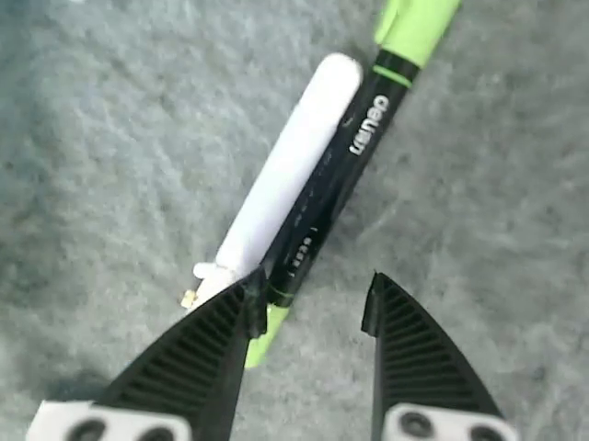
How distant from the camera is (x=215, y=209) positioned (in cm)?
12.1

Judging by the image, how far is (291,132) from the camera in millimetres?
109

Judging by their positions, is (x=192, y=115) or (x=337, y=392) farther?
(x=337, y=392)

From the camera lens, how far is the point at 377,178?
120 millimetres

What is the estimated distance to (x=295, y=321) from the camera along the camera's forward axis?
0.134 meters

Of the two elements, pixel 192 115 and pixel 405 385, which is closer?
pixel 405 385

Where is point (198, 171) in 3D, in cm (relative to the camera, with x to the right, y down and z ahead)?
(-3.0, -1.4, 11.8)

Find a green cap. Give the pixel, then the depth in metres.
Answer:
(419, 28), 0.102 metres

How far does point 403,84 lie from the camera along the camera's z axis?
0.350 feet

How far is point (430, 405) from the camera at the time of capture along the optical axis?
3.18 inches

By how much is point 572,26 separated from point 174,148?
11.1cm

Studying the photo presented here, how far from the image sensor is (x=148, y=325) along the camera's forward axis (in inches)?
5.26

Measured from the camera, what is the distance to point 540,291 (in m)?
0.131

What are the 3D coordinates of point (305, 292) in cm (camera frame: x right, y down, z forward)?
(0.0, 2.3, 13.1)

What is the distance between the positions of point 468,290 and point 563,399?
2.21 inches

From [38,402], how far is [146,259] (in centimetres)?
7.0

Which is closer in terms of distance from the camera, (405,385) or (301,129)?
(405,385)

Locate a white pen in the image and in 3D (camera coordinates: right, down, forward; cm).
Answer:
(286, 184), at (-0.5, -1.0, 11.2)

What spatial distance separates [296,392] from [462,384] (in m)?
0.072
